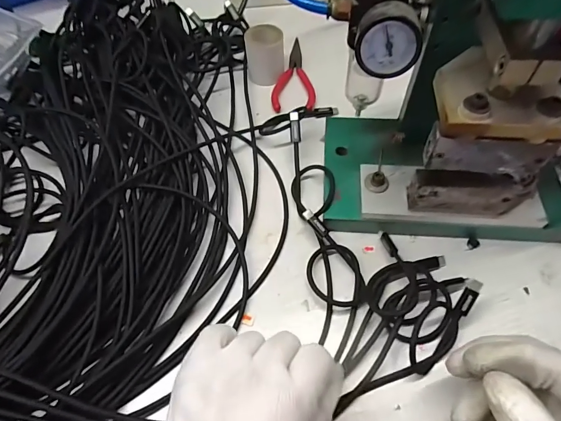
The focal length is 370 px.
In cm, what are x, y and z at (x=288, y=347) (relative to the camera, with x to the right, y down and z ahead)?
(0.5, 7.9, 21.4)

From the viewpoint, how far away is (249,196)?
13.36 inches

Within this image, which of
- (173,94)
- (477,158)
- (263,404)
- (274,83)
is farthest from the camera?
(274,83)

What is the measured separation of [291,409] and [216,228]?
172 millimetres

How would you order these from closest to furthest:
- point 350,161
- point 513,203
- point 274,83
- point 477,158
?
1. point 477,158
2. point 513,203
3. point 350,161
4. point 274,83

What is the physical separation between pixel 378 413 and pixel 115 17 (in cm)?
44.1

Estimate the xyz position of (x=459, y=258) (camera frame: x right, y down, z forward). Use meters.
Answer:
(0.146, 0.039, 0.302)

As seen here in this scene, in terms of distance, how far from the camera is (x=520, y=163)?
23.3cm

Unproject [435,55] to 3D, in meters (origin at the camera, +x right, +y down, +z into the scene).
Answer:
(0.110, -0.110, 0.264)

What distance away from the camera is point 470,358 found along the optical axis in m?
0.198

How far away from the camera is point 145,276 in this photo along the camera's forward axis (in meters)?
0.284

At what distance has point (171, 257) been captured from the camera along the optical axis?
0.298 metres

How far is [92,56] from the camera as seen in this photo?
1.317 ft

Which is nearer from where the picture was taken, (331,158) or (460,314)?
(460,314)

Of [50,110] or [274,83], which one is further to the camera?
[274,83]

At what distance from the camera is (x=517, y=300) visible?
0.932ft

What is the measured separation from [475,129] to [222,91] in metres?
0.289

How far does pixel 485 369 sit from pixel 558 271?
6.04 inches

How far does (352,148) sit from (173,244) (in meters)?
0.180

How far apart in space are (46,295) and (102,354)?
0.059 metres

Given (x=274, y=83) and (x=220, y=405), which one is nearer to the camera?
(x=220, y=405)

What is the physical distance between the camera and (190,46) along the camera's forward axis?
0.405m

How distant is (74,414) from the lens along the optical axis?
22.8cm
